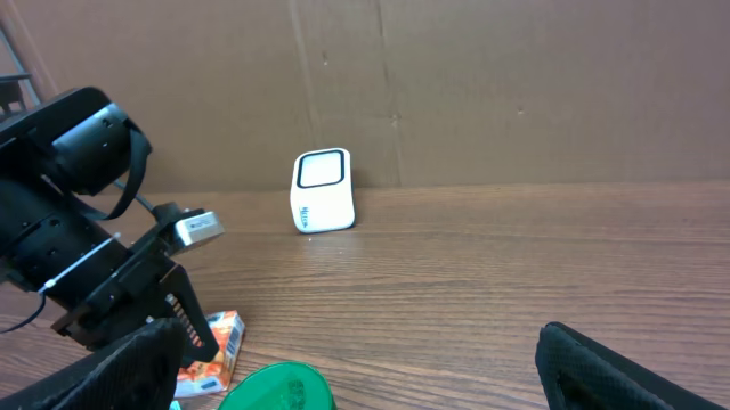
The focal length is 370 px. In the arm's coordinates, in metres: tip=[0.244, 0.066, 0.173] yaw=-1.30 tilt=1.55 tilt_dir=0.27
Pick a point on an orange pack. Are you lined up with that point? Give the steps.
Orange pack: pixel (203, 379)
Going straight down, the gripper lands: below the image
Error right in the image ≈ -0.159 m
Error up in the image ≈ 0.139 m
Image right, in the arm's axes = (cos(yaw), sin(yaw)) = (cos(-1.30), sin(-1.30)) = (0.267, -0.964)
Image up, in the arm's axes = (-sin(yaw), cos(yaw)) = (0.964, 0.267)
Move = error right × image right + error up × image up = -0.159 × (0.267, -0.964) + 0.139 × (0.964, 0.267) = (0.092, 0.190) m
New position = tip + move = (0.244, 0.066) + (0.092, 0.190) = (0.336, 0.256) m
Distance to move = √(0.092² + 0.190²) = 0.211 m
Lined up (within 0.02 m)? 0.211 ≥ 0.02, so no
